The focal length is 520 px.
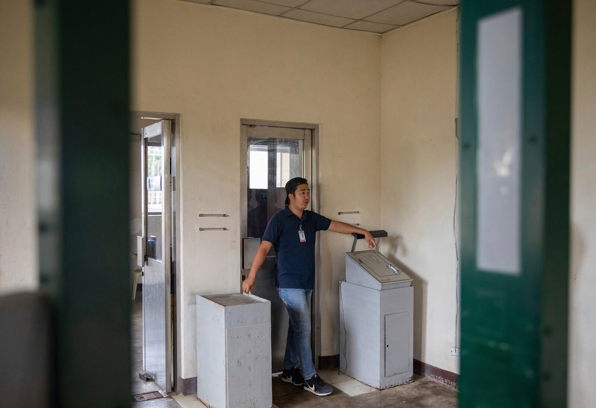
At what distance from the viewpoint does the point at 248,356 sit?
352cm

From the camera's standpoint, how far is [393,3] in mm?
3990

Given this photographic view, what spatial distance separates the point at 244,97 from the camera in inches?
163

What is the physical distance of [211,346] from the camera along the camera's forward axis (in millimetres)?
3633

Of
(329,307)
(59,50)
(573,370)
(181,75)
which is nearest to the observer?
(59,50)

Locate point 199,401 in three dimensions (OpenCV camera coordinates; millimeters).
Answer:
(-730, 1453, 3828)

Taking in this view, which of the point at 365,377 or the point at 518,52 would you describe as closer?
the point at 518,52

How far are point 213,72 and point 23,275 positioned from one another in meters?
1.97

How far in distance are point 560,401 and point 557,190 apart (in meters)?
0.28

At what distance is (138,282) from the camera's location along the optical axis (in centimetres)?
757

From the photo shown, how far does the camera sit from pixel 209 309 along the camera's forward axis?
3637mm

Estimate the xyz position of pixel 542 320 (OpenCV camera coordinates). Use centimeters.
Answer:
(31, 15, 65)

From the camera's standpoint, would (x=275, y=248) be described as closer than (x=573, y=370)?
No

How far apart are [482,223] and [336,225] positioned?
3.65 meters

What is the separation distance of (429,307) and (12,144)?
337 cm

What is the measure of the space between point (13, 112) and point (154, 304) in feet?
5.90

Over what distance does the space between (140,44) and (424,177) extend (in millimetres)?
2479

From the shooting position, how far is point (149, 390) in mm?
4066

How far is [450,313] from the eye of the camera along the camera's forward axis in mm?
4188

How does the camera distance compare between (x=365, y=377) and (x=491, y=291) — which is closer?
(x=491, y=291)

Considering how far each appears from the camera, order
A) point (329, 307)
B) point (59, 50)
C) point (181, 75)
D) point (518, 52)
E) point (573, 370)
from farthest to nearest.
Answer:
1. point (329, 307)
2. point (181, 75)
3. point (573, 370)
4. point (518, 52)
5. point (59, 50)

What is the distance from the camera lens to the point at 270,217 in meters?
4.43

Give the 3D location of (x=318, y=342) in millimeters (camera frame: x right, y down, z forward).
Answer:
(179, 1226, 4582)
